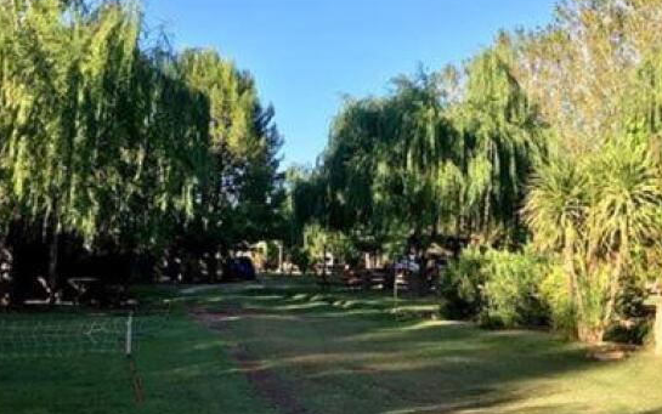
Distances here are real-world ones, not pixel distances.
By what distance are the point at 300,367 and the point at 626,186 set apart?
21.1 ft

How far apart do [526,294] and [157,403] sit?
10.8 meters

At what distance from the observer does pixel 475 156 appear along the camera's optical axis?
2655cm

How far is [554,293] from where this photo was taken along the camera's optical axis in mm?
16877

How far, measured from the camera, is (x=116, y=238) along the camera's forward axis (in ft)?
76.1

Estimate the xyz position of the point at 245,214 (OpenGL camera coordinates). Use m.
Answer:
(-4.35, -0.37, -46.31)

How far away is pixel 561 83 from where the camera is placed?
1482 inches

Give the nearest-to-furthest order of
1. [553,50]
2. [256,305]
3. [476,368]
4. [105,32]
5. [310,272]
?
[476,368] → [105,32] → [256,305] → [553,50] → [310,272]

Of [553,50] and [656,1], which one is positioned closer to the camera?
[656,1]

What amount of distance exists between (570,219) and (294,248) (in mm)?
31925

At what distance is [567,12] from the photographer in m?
35.8

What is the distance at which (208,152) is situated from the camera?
2408cm

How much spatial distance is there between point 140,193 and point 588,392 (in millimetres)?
14568

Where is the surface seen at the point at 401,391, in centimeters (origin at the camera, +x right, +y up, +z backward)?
(80, -210, -1031)

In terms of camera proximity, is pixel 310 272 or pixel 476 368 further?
pixel 310 272

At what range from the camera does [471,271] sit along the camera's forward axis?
1992cm

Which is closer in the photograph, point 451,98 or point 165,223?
point 165,223

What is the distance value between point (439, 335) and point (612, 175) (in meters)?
4.51

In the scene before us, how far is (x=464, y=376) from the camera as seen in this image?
1176 centimetres

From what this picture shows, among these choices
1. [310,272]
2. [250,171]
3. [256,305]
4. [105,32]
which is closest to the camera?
[105,32]

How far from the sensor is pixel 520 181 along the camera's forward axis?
27003mm

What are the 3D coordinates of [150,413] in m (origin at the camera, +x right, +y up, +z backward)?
(-1.70, -1.94, -8.47)

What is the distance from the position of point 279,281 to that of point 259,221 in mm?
6698
